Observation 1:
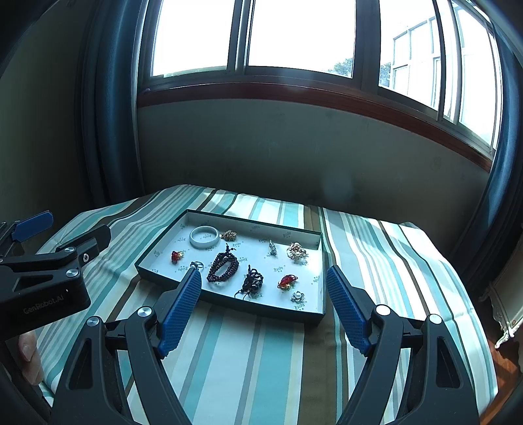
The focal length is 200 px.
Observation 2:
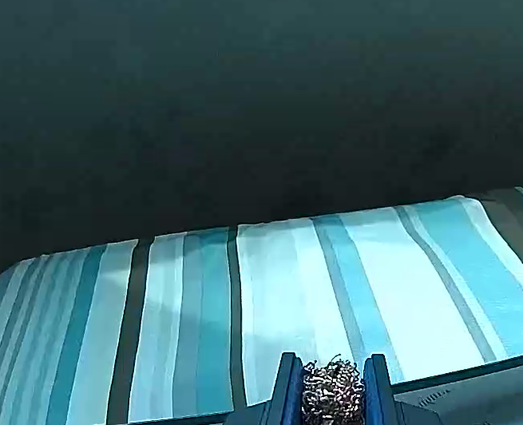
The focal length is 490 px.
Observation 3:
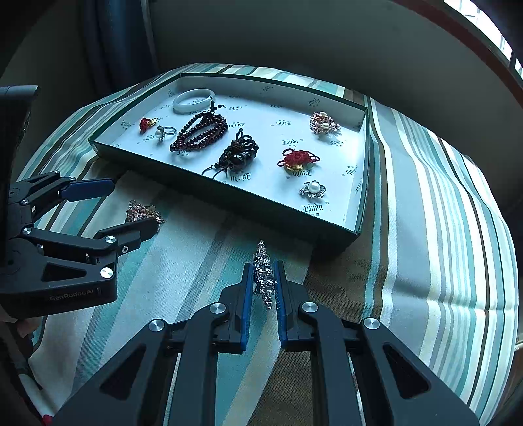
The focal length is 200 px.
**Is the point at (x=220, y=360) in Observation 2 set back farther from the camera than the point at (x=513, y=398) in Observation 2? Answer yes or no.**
Yes

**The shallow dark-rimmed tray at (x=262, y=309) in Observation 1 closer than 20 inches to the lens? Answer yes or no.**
Yes

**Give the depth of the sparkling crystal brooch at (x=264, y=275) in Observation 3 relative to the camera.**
The estimated depth of the sparkling crystal brooch at (x=264, y=275) in Observation 3 from the camera is 4.6 inches.

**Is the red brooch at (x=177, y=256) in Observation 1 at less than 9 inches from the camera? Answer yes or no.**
No

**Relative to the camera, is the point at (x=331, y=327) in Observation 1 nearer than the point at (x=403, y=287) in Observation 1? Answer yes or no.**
Yes

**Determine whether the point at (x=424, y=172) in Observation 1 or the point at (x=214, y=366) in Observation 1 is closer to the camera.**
Of the two, the point at (x=424, y=172) in Observation 1 and the point at (x=214, y=366) in Observation 1, the one nearest the camera is the point at (x=214, y=366) in Observation 1.

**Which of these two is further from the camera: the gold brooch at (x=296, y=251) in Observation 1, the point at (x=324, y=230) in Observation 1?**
Between the gold brooch at (x=296, y=251) in Observation 1 and the point at (x=324, y=230) in Observation 1, the greater distance from the camera belongs to the point at (x=324, y=230) in Observation 1.

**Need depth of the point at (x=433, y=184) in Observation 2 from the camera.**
The estimated depth of the point at (x=433, y=184) in Observation 2 from the camera is 27.6 inches.

